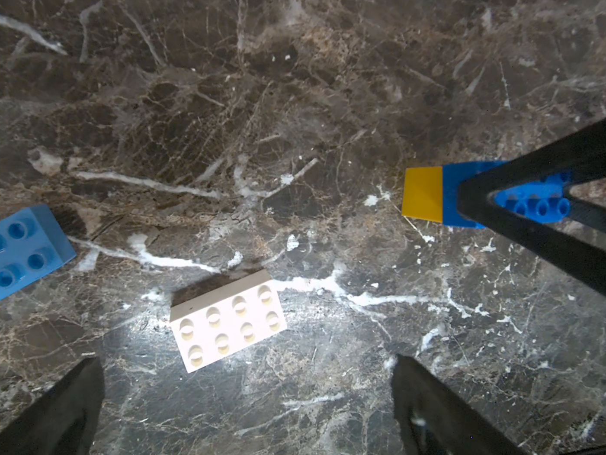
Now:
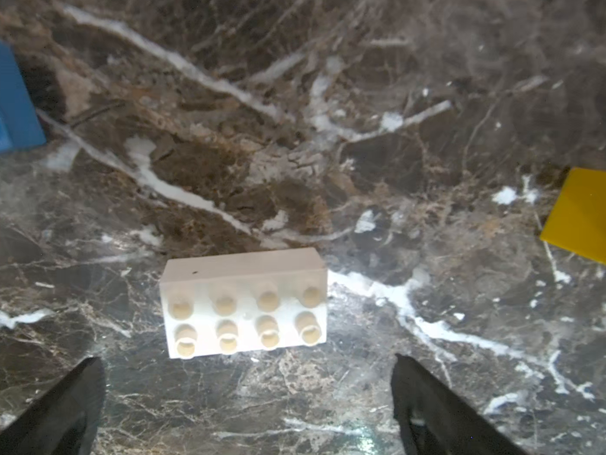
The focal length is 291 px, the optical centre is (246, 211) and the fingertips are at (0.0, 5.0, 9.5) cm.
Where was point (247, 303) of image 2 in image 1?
[230, 318]
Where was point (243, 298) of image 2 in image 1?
[227, 316]
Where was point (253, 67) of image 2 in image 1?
[196, 173]
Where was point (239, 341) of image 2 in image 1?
[230, 345]
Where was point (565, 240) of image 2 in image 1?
[420, 214]
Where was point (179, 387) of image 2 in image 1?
[199, 402]
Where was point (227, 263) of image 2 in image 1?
[210, 296]
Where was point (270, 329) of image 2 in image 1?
[248, 331]
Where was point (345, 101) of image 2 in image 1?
[255, 175]
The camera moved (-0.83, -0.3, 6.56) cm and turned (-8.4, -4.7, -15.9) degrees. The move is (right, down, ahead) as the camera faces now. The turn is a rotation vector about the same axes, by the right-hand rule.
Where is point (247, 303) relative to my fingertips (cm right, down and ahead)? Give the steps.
In image 1: (230, 318)
Lens distortion: small, but non-square pixels can throw off triangulation
Estimated depth ≈ 11.1 cm
Right of the camera ≈ 0.0 cm
Down from the camera ≈ 3.3 cm
From the fingertips = (right, down, depth) - fingertips = (0.0, 3.3, 11.1) - (0.0, 5.0, 9.5) = (0.0, -1.7, 1.6) cm
Would the fingertips close on that exact spot? no
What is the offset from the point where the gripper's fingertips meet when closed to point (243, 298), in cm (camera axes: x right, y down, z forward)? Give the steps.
In image 1: (227, 316)
Lens distortion: small, but non-square pixels can throw off triangulation
Estimated depth ≈ 11.0 cm
Right of the camera ≈ -0.1 cm
Down from the camera ≈ 3.1 cm
From the fingertips = (right, down, depth) - fingertips = (-0.1, 3.1, 11.0) - (0.0, 5.0, 9.5) = (-0.1, -1.9, 1.5) cm
Would the fingertips close on that exact spot? no
